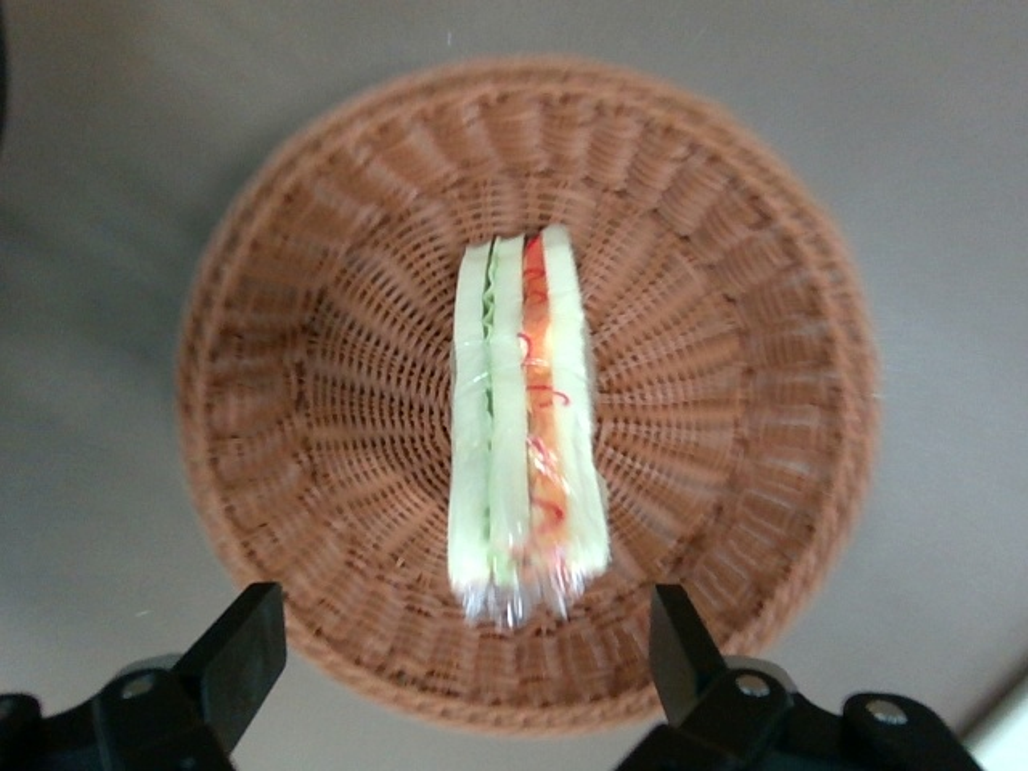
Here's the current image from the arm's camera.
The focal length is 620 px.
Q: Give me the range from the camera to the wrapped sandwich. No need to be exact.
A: 19 cm
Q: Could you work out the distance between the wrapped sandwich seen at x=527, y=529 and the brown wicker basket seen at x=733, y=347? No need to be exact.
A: 15 cm
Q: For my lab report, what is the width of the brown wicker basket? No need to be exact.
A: 30 cm
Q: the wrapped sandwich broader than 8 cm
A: No
